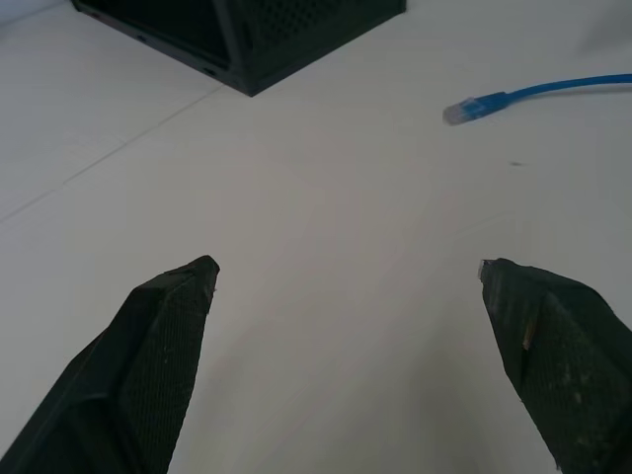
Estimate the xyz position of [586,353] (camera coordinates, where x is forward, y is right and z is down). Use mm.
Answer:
(62, 44, 19)

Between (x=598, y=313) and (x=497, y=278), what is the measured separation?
0.025 metres

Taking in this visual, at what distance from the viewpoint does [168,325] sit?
71 millimetres

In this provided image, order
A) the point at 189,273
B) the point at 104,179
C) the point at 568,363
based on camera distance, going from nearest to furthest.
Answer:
the point at 568,363, the point at 189,273, the point at 104,179

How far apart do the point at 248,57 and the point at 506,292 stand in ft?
0.808

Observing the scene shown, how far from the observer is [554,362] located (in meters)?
0.069

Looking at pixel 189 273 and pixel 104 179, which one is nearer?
pixel 189 273

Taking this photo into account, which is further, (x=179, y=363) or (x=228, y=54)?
(x=228, y=54)

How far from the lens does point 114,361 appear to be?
6.0 centimetres

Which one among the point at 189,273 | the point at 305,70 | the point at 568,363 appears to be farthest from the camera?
the point at 305,70

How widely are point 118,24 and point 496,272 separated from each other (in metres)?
0.451

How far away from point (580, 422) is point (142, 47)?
0.426 m

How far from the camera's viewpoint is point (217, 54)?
29.3 cm

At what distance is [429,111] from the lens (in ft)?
0.808

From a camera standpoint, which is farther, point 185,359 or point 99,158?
point 99,158

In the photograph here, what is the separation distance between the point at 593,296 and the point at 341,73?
0.874 feet

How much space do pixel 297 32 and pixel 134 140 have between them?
0.142m

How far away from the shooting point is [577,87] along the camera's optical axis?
24.0 cm

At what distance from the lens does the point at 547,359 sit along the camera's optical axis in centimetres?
7.1

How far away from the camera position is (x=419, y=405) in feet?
0.323

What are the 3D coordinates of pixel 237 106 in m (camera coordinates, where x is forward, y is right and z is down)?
(0.281, -0.057, -0.096)

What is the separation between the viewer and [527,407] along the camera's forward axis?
7.6 centimetres

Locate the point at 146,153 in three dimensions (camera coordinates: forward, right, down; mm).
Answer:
(255, -112, -56)
